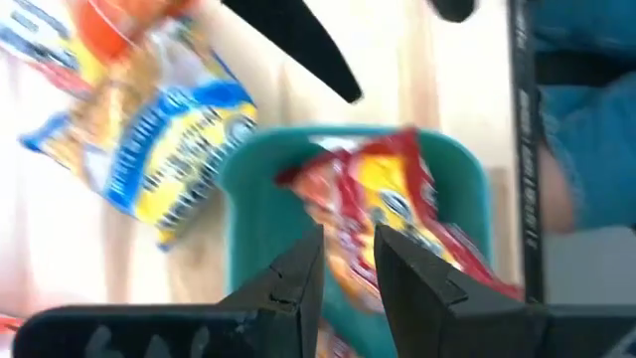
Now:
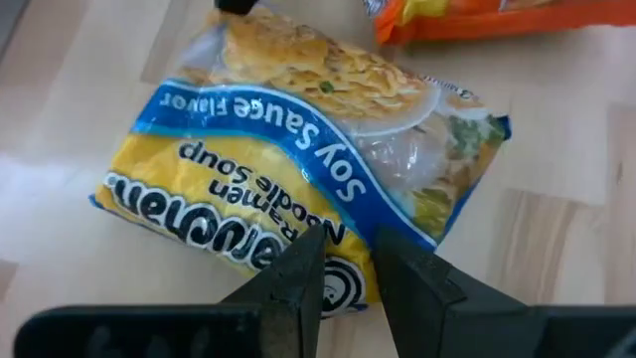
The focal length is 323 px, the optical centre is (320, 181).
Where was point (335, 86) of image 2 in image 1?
out of view
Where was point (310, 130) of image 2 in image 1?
out of view
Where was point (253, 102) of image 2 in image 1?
out of view
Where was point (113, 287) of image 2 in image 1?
out of view
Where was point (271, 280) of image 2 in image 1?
on the gripper
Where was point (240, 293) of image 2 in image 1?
on the gripper
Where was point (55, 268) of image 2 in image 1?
out of view
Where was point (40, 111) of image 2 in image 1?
out of view
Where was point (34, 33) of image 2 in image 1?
out of view
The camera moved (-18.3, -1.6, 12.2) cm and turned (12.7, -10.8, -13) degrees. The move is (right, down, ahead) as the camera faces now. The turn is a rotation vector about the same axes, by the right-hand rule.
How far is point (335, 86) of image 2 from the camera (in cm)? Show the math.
Same point in image 1: out of view, so can't triangulate
Depth ~ 11.1 cm
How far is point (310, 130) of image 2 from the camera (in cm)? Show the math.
Same point in image 1: out of view, so can't triangulate
Depth ~ 10.6 cm
